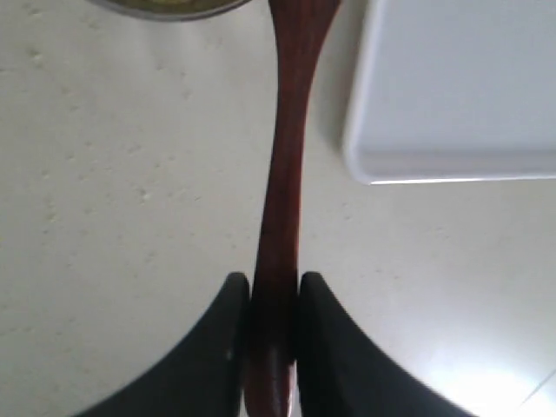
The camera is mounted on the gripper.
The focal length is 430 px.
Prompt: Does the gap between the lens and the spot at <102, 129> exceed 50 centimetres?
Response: no

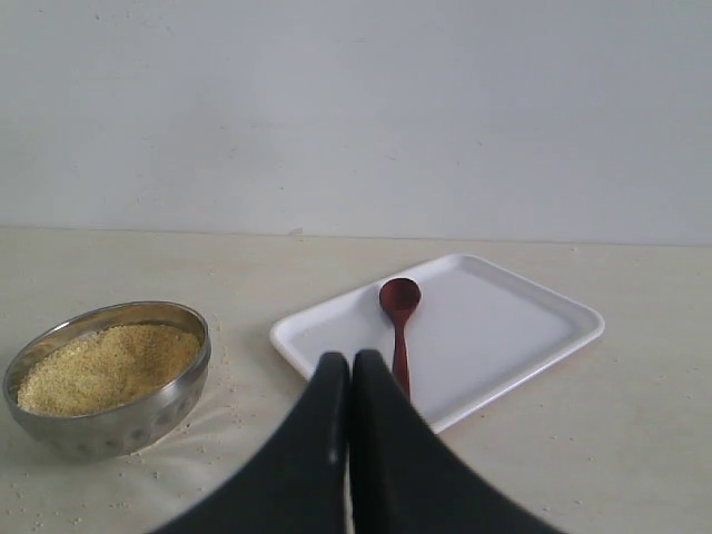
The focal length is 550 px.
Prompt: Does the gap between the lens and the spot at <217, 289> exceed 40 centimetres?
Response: yes

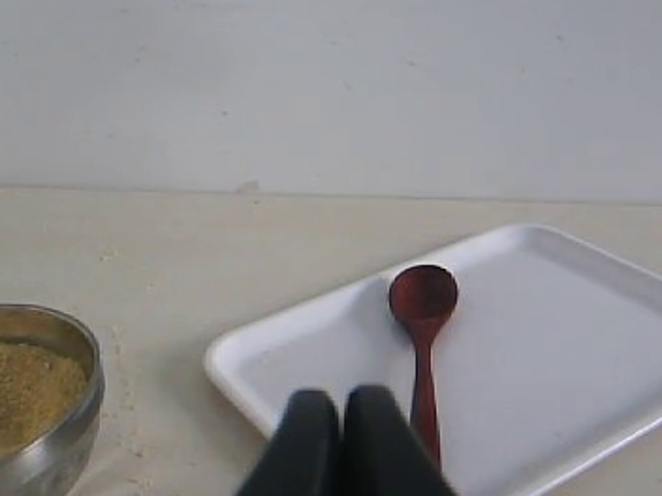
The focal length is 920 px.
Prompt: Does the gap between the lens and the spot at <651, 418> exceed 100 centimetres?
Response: no

